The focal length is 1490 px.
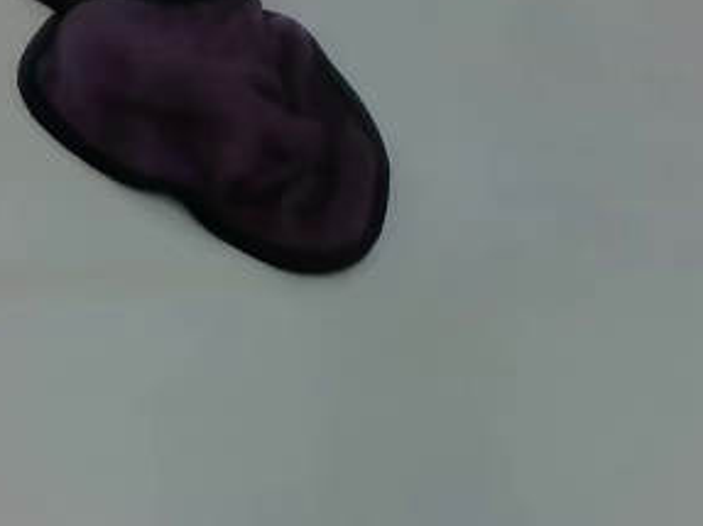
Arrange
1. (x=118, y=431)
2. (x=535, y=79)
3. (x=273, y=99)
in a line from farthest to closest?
(x=535, y=79), (x=273, y=99), (x=118, y=431)

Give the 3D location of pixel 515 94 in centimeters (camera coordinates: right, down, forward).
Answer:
(6.9, -7.1, 64.3)

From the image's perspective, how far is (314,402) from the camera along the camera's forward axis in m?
0.55

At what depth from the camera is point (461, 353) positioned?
1.850 feet

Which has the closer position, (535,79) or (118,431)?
(118,431)

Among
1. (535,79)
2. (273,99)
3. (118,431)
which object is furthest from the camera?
(535,79)

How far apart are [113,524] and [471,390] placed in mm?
142

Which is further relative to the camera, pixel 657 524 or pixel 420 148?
pixel 420 148

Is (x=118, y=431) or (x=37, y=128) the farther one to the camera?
(x=37, y=128)

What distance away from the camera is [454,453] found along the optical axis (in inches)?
21.23

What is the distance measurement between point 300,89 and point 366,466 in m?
0.16

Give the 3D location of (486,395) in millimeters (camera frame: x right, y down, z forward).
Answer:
(50, 49, 555)

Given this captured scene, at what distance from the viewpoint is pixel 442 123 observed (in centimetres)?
62.9

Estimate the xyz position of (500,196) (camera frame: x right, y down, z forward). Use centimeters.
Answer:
(6.0, -2.7, 61.0)

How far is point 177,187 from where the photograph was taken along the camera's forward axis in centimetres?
58.6

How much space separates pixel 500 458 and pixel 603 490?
3.8 centimetres

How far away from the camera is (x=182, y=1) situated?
626 mm

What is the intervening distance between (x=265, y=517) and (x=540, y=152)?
8.05 inches

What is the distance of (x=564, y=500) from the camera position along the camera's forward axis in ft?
1.75

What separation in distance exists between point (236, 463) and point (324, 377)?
1.94 inches

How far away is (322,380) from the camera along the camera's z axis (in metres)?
0.55

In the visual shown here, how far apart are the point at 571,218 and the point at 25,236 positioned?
21.7 cm

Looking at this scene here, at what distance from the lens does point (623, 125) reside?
639mm
